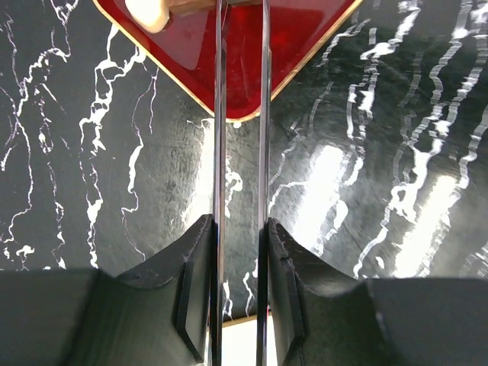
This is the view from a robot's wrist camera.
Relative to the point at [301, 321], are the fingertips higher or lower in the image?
Higher
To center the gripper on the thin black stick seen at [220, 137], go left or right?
left
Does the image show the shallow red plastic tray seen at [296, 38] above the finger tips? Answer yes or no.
Yes
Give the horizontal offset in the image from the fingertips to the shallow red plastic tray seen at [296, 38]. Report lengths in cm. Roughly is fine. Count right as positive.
4
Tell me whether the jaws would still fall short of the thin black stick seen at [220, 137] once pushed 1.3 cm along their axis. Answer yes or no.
Yes
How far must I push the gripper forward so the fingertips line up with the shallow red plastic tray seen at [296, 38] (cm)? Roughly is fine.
15
